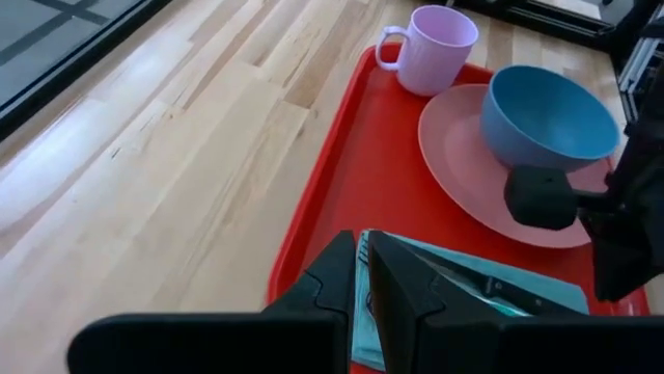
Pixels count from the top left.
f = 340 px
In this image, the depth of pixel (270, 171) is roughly 15.0 inches.
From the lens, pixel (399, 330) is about 3.1 inches away.
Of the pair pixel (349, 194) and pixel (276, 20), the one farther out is pixel (276, 20).
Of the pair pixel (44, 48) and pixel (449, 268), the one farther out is pixel (44, 48).
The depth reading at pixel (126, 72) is 16.9 inches.
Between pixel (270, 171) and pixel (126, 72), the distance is 9.5 inches.
